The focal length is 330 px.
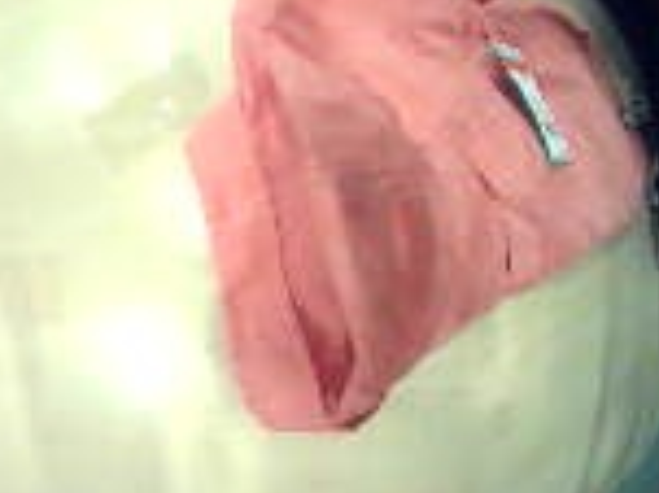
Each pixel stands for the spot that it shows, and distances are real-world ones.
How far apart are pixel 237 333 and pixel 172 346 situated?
49 millimetres

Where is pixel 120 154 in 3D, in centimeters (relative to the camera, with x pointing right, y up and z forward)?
(-11.5, 6.2, 17.1)

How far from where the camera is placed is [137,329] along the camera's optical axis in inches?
6.58

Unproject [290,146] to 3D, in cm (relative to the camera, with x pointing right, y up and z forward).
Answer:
(-1.3, 4.0, 14.0)

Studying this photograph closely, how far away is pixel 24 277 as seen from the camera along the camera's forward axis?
0.146 m

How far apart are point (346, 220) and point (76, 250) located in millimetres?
155

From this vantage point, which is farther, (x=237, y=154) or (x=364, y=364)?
(x=237, y=154)

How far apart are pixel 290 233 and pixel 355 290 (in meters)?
0.038

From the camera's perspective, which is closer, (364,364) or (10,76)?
(364,364)

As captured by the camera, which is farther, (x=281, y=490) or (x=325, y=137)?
(x=281, y=490)

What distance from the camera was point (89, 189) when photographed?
16.4 cm

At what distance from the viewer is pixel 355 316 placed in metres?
0.129

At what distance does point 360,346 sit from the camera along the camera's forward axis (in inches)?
4.95

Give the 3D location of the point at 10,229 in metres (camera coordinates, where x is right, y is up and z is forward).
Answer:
(-0.197, 0.025, 0.146)

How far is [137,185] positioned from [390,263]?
141mm

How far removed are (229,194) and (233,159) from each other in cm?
1.7

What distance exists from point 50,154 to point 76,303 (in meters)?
0.103

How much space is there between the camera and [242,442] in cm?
18.1

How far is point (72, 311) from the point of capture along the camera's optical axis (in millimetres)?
155

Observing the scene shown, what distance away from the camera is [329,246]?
0.438 feet

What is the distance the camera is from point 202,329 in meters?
0.178
